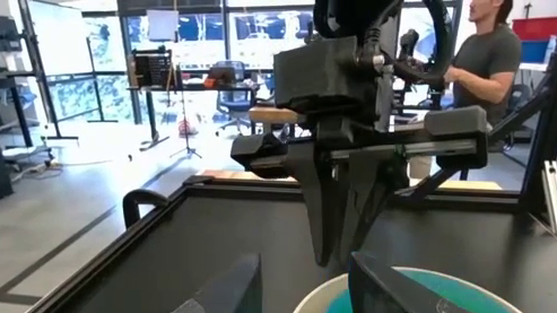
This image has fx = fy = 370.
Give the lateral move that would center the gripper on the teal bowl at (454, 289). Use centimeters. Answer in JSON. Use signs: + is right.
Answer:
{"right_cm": 12.4}
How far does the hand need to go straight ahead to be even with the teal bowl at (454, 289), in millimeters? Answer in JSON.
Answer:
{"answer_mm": 135}
